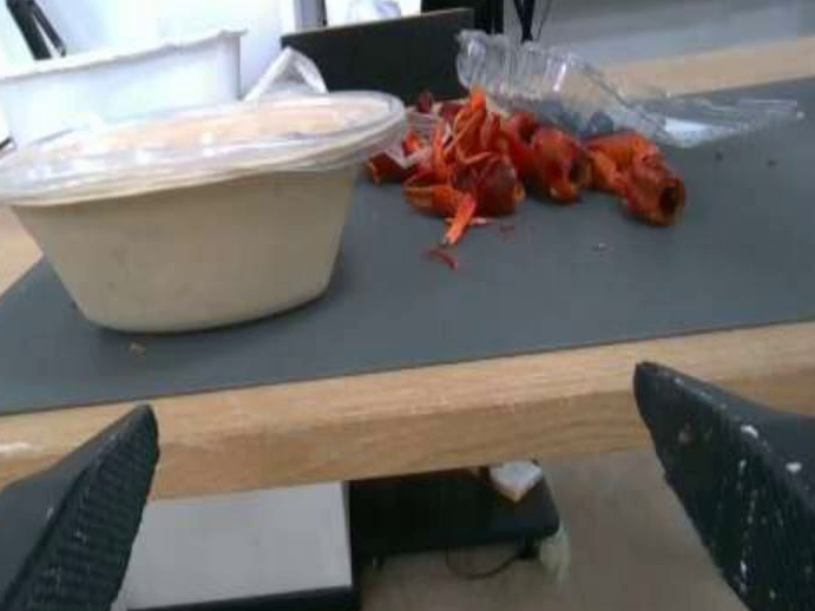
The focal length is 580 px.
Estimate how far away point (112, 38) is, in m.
0.779
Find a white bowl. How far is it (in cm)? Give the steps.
Position in the image: (56, 96)
Endpoints: (2, 108), (239, 59)
Apparent size = sqrt((239 - 2)^2 + (108 - 59)^2) = 242 px
True size: about 18.9 cm
Distance from the camera = focal length * true size / apparent size = 580 * 18.9 / 242 = 45.3 cm
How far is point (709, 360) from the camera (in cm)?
21.1
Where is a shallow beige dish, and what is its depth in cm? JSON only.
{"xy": [162, 243], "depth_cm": 24.4}
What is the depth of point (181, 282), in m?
0.257
